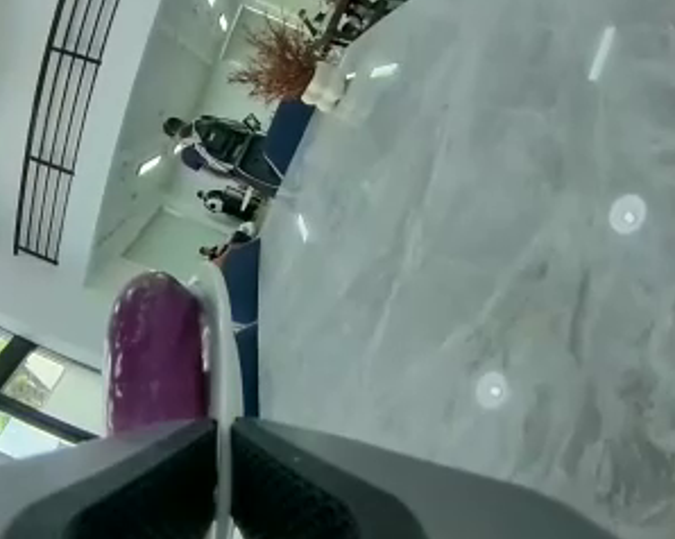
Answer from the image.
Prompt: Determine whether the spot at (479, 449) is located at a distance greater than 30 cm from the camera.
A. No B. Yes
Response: A. No

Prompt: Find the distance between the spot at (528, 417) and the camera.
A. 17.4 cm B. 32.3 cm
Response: A. 17.4 cm

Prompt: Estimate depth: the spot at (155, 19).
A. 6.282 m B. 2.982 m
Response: B. 2.982 m

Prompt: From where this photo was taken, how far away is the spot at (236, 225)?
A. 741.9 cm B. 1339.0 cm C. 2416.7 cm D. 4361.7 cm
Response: A. 741.9 cm

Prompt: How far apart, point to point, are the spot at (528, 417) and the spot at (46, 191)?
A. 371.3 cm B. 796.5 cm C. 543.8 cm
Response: C. 543.8 cm

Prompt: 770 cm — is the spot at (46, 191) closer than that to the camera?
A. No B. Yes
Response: B. Yes

